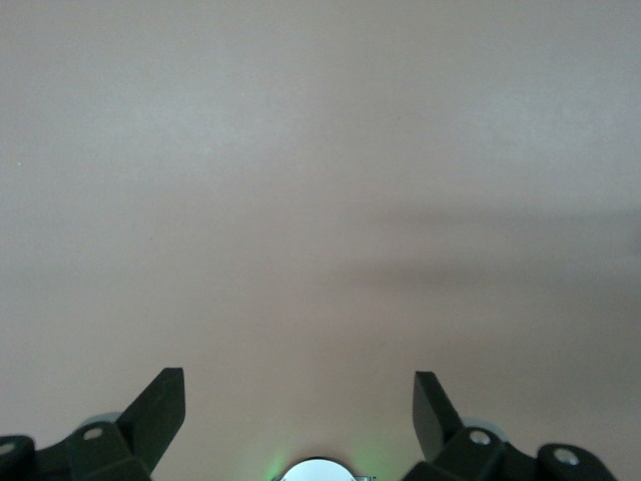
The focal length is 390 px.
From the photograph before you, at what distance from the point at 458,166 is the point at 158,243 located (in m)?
0.495

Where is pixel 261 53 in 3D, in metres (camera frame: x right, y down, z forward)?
(-0.091, -0.283, 0.572)

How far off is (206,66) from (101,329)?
46.7 centimetres

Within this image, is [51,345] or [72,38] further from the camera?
[51,345]

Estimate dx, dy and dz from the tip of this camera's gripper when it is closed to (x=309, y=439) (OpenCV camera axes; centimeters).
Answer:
(-1.4, 29.5, 54.6)

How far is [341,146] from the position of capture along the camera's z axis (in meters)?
0.601

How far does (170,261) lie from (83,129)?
239mm

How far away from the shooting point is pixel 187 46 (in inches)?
22.38

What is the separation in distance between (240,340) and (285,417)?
0.554 ft

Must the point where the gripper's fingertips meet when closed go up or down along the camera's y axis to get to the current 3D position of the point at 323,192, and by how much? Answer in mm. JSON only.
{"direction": "up", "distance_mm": 144}

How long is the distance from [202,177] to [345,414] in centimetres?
48.0

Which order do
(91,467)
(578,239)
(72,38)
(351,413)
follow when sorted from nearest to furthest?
(91,467)
(72,38)
(578,239)
(351,413)

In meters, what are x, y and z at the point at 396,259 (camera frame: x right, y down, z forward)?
(0.120, 0.023, 0.640)

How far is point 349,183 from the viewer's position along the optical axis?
613 millimetres

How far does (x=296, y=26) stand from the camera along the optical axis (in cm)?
56.4

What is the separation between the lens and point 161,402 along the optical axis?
0.431 feet

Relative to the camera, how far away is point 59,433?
0.702 meters

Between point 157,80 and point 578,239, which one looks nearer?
point 157,80

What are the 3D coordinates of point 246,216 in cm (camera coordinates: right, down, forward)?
(-12.3, -4.5, 62.3)

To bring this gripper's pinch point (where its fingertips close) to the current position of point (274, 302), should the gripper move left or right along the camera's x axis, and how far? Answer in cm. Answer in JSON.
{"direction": "left", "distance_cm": 7.1}

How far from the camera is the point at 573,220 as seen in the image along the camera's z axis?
630mm

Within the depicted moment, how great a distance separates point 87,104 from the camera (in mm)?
584

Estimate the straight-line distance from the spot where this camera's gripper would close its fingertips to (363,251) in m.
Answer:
0.481

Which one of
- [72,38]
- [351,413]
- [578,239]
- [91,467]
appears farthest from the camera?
[351,413]

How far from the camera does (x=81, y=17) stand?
55.9 cm

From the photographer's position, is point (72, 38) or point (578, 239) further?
point (578, 239)

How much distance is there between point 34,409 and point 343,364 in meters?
0.559
